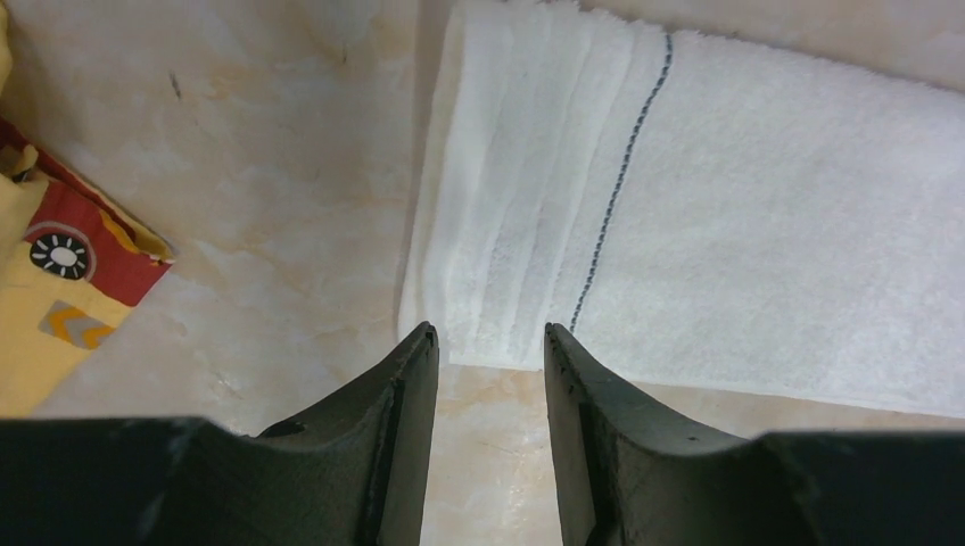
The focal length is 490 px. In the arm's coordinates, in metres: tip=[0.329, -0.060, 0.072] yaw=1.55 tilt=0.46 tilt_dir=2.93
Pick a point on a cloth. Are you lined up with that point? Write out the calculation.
Cloth: at (85, 261)
Going straight down, the gripper lands at: (476, 261)
Offset right in the image ≈ -0.144 m
Offset up in the image ≈ 0.010 m
Image right, in the arm's axes = (cos(yaw), sin(yaw)) = (cos(1.55), sin(1.55)) = (0.021, 1.000)
Image up, in the arm's axes = (-sin(yaw), cos(yaw)) = (-1.000, 0.021)
Move = offset right * image right + offset up * image up = -0.144 * (0.021, 1.000) + 0.010 * (-1.000, 0.021) = (-0.013, -0.144) m
Goal = tip + move = (0.329, -0.060) + (-0.013, -0.144) = (0.316, -0.204) m
Distance to move = sqrt((-0.013)^2 + (-0.144)^2) = 0.145 m
Lined up (within 0.02 m)? 0.145 >= 0.02, so no
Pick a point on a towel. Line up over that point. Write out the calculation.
Towel: at (692, 192)
Going straight down, the gripper lands at: (476, 261)
Offset right in the image ≈ 0.088 m
Offset up in the image ≈ 0.028 m
Image right, in the arm's axes = (cos(yaw), sin(yaw)) = (cos(1.55), sin(1.55)) = (0.021, 1.000)
Image up, in the arm's axes = (-sin(yaw), cos(yaw)) = (-1.000, 0.021)
Move = offset right * image right + offset up * image up = 0.088 * (0.021, 1.000) + 0.028 * (-1.000, 0.021) = (-0.026, 0.089) m
Goal = tip + move = (0.329, -0.060) + (-0.026, 0.089) = (0.303, 0.029) m
Distance to move = sqrt((-0.026)^2 + 0.089^2) = 0.093 m
Lined up already (within 0.02 m)? 0.093 >= 0.02, so no
